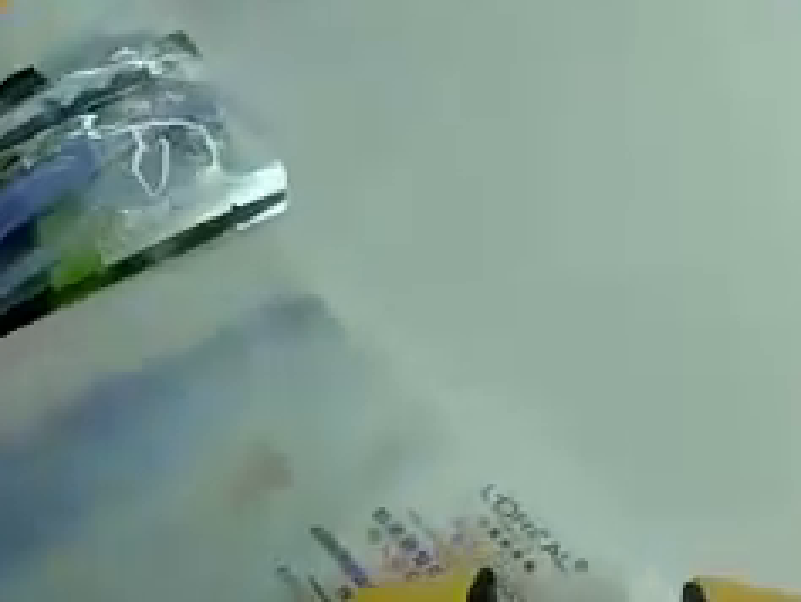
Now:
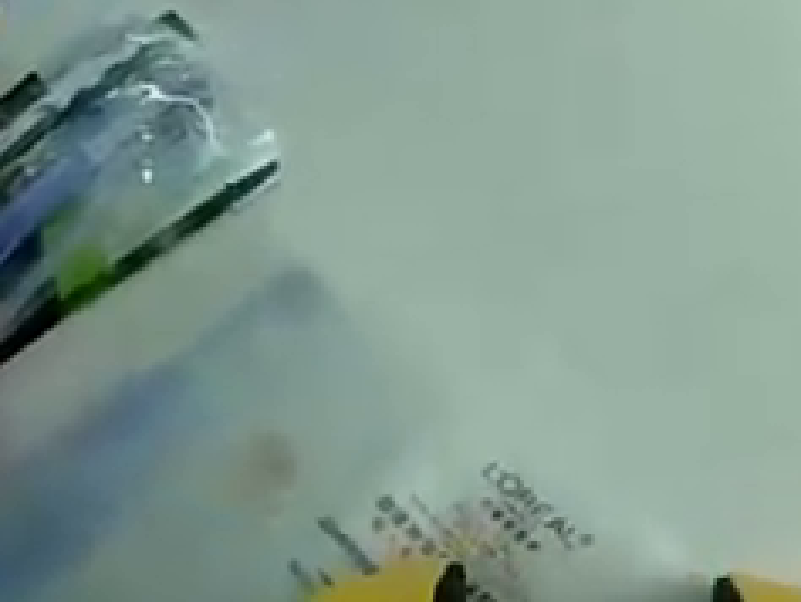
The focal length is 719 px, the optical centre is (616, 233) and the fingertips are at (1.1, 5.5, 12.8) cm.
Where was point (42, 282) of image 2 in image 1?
[33, 271]
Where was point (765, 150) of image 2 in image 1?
[738, 232]
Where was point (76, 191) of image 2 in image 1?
[76, 188]
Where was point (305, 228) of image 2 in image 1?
[308, 255]
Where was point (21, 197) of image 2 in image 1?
[17, 185]
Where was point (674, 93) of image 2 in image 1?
[655, 173]
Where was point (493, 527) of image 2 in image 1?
[490, 545]
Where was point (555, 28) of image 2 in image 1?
[545, 103]
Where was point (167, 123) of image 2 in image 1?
[172, 139]
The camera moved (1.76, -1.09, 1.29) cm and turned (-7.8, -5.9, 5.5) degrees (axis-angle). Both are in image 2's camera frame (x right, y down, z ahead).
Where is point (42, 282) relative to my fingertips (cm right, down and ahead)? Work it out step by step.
Match in image 1: (33, 271)
Lens distortion: too large to triangulate
Estimated depth ≈ 15.5 cm
Right of the camera ≈ -16.3 cm
Down from the camera ≈ 1.4 cm
From the fingertips = (right, down, depth) − fingertips = (-16.3, 1.4, 15.5) − (1.1, 5.5, 12.8) = (-17.4, -4.1, 2.7) cm
Would the fingertips close on that exact spot? no
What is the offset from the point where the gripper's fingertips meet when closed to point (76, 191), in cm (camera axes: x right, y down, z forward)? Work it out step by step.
Match in image 1: (76, 188)
Lens distortion: too large to triangulate
Estimated depth ≈ 17.2 cm
Right of the camera ≈ -16.4 cm
Down from the camera ≈ -1.3 cm
From the fingertips = (right, down, depth) − fingertips = (-16.4, -1.3, 17.2) − (1.1, 5.5, 12.8) = (-17.5, -6.8, 4.4) cm
Would the fingertips close on that exact spot? no
